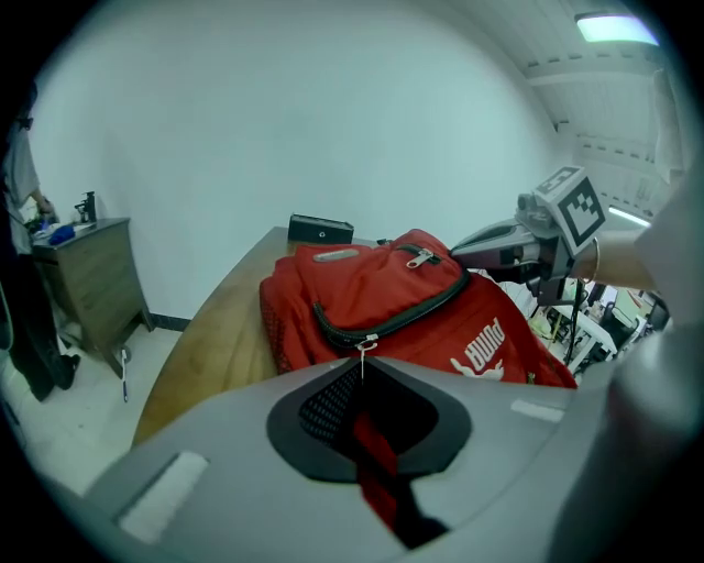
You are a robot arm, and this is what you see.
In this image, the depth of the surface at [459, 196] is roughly eighty-seven centimetres.
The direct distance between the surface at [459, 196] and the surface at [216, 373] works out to one hundred twenty-five centimetres.
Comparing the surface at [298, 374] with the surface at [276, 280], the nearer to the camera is the surface at [298, 374].
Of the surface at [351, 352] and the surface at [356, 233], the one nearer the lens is the surface at [351, 352].
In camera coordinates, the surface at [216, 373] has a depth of twelve centimetres.
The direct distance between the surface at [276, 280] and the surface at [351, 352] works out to twelve centimetres.
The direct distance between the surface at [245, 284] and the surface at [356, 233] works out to sixty-five centimetres.
